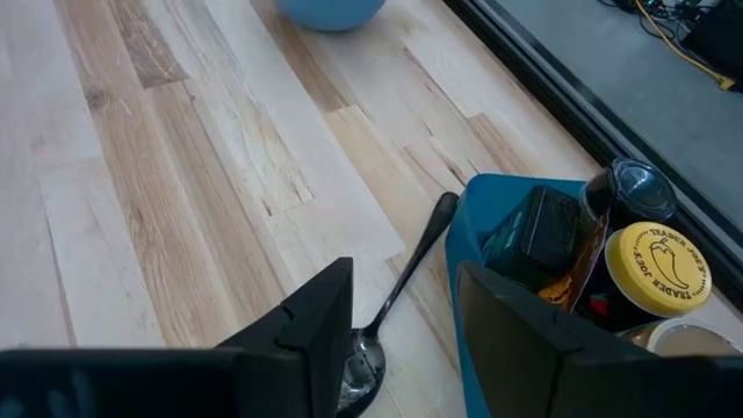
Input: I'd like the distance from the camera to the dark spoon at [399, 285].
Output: Around 276 mm.
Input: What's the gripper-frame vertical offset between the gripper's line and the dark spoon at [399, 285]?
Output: Move 92 mm down.
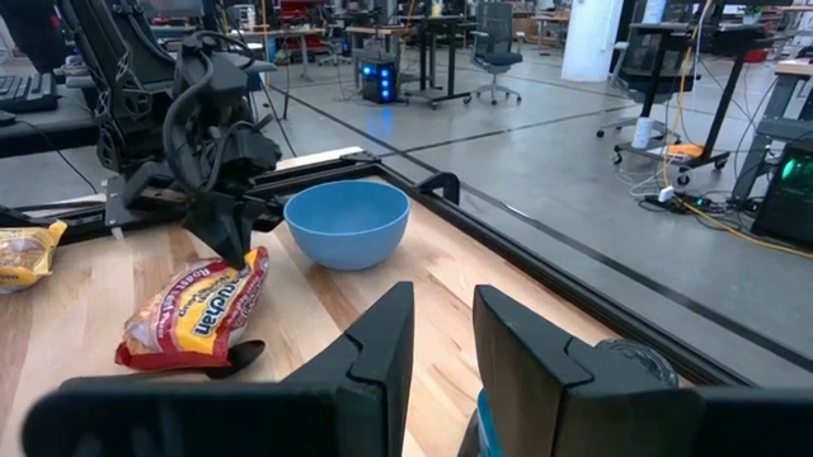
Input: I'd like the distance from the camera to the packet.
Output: Around 364 mm.
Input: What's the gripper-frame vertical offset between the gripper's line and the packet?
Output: Move 139 mm down.
